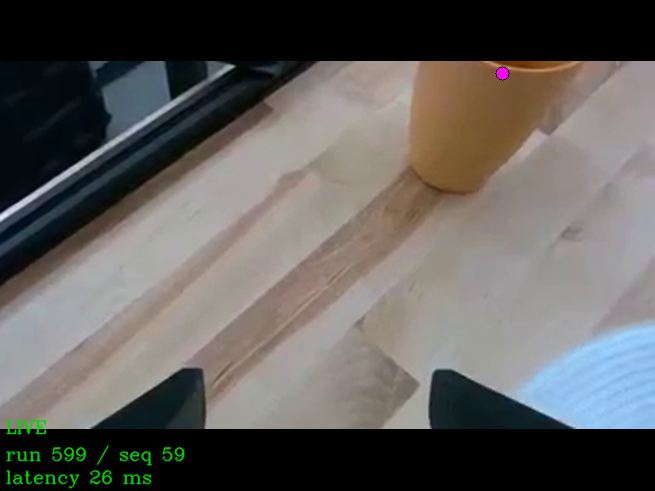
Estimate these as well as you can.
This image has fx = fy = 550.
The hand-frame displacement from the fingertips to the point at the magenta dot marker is 102 millimeters to the right, 67 millimeters up and 184 millimeters forward.
